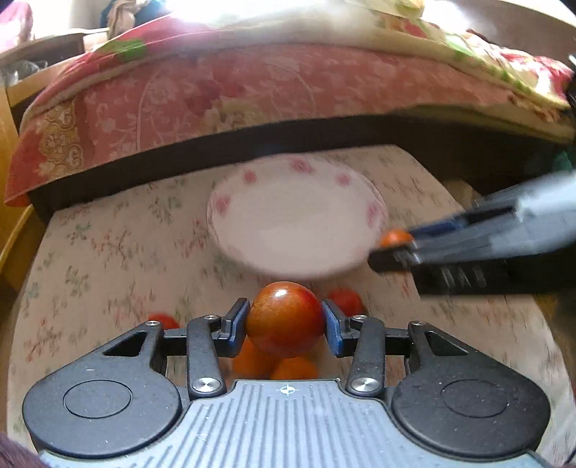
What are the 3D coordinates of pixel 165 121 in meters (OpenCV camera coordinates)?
(-0.163, -0.162, 0.306)

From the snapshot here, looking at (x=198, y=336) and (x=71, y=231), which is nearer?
(x=198, y=336)

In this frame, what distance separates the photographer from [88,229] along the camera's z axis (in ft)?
0.93

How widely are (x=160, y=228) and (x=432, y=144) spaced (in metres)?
0.50

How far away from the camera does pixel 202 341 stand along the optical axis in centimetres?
8.5

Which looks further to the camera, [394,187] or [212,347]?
[394,187]

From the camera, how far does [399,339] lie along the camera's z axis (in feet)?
0.30

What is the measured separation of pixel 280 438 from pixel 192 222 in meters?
0.28

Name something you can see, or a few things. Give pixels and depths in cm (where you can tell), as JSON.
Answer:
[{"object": "orange", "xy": [395, 238]}, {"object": "large red tomato", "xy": [285, 319], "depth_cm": 12.2}]

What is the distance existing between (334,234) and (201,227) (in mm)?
146

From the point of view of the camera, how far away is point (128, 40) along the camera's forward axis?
24.0 centimetres

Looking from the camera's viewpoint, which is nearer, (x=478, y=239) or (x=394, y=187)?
(x=478, y=239)

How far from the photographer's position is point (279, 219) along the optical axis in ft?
0.95

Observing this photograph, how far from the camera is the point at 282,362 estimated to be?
17.3cm

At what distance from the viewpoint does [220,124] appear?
0.33 meters

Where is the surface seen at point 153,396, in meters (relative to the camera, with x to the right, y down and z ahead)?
(-0.033, 0.037, 0.052)

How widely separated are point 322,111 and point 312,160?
0.09 m

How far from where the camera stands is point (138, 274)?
9.66 inches
